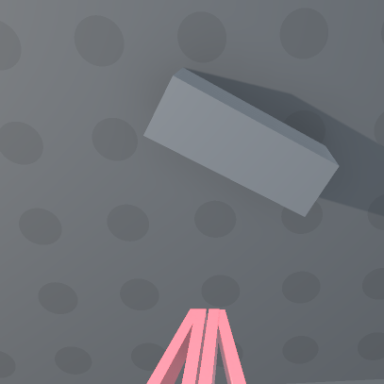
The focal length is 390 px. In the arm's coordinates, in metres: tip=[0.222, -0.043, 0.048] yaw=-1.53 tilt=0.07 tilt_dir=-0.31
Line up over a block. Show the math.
Block: pixel (241, 142)
Going straight down, the gripper lands at: (224, 164)
Gap right in the picture ≈ 0.010 m
Gap up in the picture ≈ 0.013 m
Picture right, in the arm's axes = (cos(yaw), sin(yaw)) = (cos(-1.53), sin(-1.53)) = (0.041, -0.999)
Picture up, in the arm's axes = (-sin(yaw), cos(yaw)) = (0.999, 0.041)
Move = gap right × picture right + gap up × picture up = 0.010 × (0.041, -0.999) + 0.013 × (0.999, 0.041) = (0.013, -0.009) m
Goal = tip + move = (0.222, -0.043) + (0.013, -0.009) = (0.235, -0.052) m
Distance to move = √(0.013² + (-0.009)²) = 0.016 m
Lined up before the move (within 0.02 m)? 0.016 < 0.02, so yes
